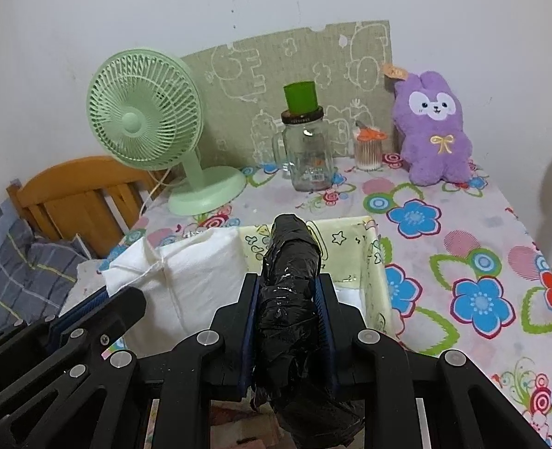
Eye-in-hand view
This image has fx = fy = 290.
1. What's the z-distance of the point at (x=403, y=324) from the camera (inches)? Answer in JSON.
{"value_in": 10}
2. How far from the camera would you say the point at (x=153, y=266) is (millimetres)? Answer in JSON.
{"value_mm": 135}
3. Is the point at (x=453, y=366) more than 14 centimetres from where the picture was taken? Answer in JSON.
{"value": false}
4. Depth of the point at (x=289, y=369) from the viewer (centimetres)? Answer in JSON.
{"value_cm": 8}
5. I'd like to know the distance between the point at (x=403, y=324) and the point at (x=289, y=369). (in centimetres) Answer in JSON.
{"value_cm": 22}
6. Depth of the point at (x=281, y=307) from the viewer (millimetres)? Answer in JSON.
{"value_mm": 97}
